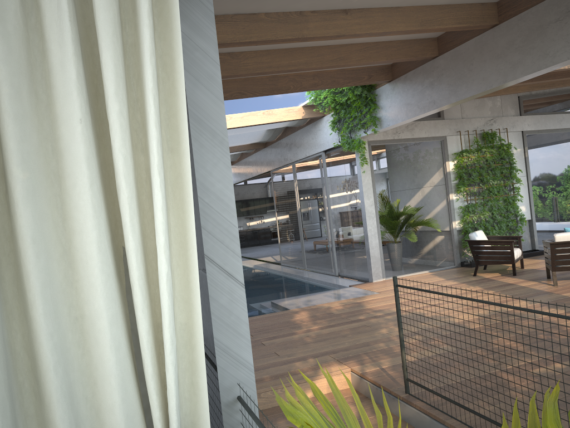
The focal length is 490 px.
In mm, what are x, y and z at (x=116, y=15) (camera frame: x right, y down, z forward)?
(-527, -622, 1546)

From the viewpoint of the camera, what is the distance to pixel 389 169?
374 inches

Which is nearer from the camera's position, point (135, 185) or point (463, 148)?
point (135, 185)

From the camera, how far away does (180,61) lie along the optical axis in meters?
1.63

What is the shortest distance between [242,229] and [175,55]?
22.4m

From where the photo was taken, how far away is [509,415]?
10.7 ft

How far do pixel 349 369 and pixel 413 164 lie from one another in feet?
19.6

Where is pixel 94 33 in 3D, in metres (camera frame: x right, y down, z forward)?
(-0.63, -0.60, 1.65)

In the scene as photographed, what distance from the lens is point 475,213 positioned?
32.3 feet

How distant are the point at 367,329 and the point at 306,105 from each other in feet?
18.7

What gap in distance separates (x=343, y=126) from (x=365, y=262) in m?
2.65

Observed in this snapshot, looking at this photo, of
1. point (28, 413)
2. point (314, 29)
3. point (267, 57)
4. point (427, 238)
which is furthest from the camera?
point (427, 238)

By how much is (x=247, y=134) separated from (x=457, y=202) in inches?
214

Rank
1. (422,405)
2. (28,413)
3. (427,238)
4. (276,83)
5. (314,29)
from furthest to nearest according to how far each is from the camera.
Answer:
(427,238), (276,83), (314,29), (422,405), (28,413)

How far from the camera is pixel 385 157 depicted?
949cm

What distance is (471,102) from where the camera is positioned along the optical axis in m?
10.2

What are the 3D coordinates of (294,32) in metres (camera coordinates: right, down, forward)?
(0.09, -1.81, 4.93)

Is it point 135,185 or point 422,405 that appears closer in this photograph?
point 135,185

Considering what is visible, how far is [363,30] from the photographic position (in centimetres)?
519

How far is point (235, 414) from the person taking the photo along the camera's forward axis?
5.97 feet

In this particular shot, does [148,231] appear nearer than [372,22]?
Yes

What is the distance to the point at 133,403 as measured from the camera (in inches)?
62.8

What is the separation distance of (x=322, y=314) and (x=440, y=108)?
336 centimetres
